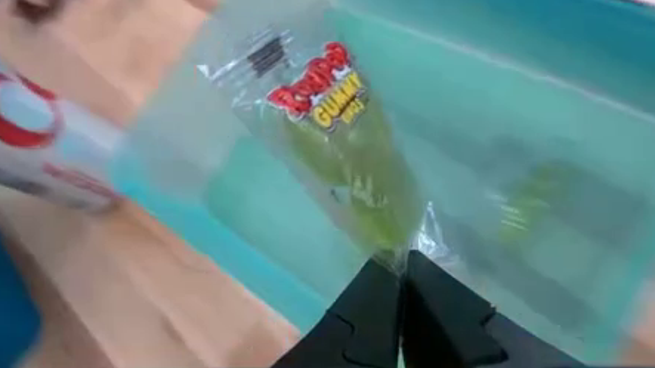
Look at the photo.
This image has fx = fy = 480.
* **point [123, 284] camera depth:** 0.32 metres.
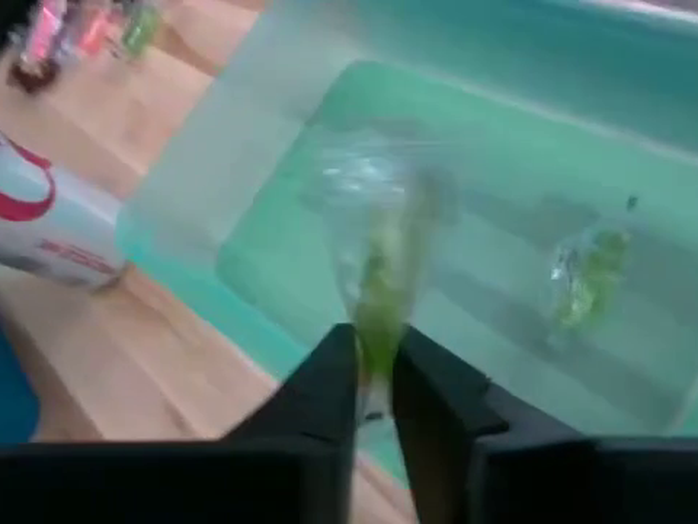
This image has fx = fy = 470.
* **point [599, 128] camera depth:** 0.23 metres.
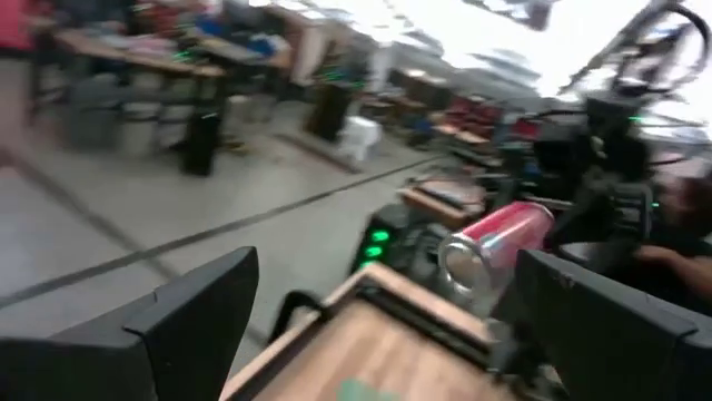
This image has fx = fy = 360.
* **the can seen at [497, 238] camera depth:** 0.30 metres.
